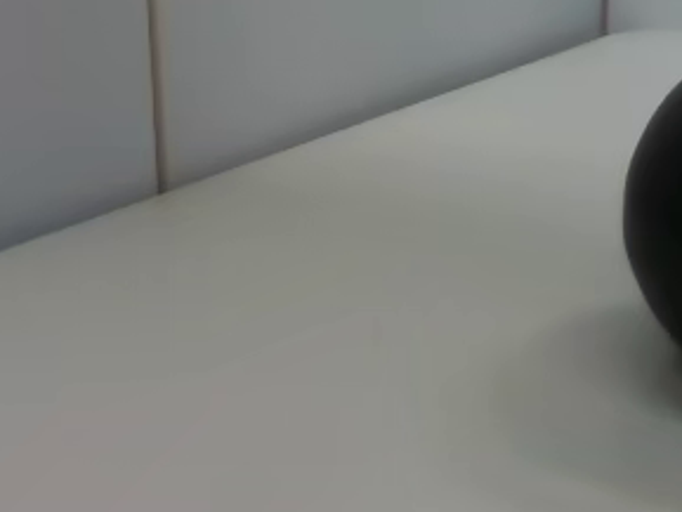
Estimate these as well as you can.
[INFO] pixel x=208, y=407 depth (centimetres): 39.4
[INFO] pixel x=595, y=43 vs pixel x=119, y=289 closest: pixel x=119, y=289
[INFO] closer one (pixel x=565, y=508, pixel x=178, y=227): pixel x=565, y=508
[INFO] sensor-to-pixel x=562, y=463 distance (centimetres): 36.2
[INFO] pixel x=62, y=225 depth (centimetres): 55.6
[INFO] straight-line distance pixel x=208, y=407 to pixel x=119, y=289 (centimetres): 10.5
